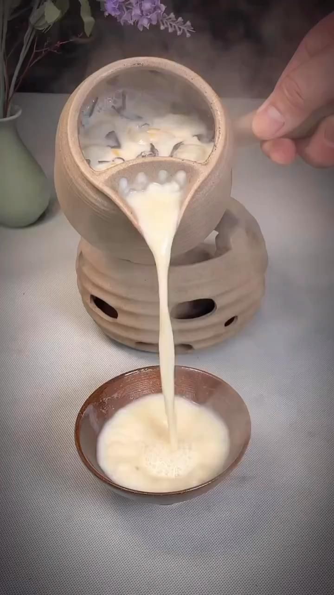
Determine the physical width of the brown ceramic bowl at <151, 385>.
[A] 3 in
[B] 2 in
A
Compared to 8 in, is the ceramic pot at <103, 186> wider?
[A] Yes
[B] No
B
